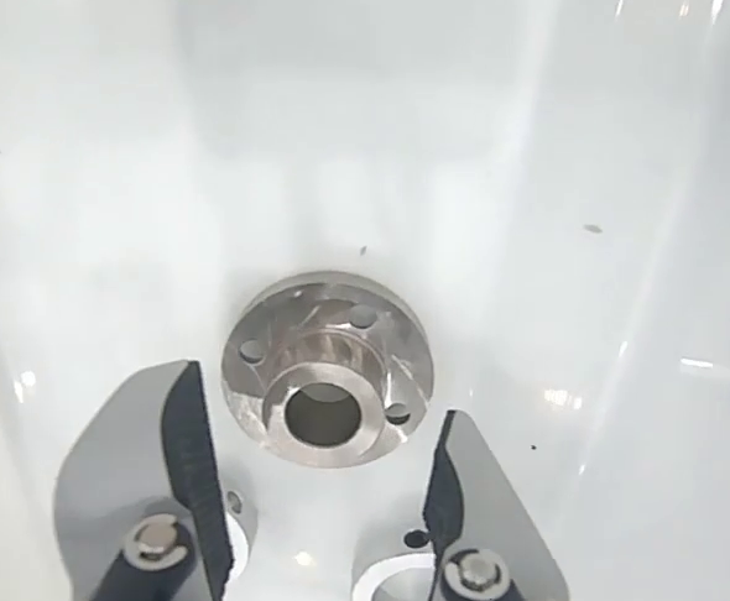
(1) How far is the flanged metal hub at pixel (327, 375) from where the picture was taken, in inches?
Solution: I'd estimate 5.4 inches.
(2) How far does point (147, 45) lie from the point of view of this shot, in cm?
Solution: Depth: 13.5 centimetres.
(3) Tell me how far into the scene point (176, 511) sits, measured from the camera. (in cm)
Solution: Somewhere near 8.5 centimetres.
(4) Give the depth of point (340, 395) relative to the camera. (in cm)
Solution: Its depth is about 14.1 centimetres.
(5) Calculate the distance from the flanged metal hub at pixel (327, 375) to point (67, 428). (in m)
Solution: 0.094 metres
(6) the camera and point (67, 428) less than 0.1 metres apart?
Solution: no
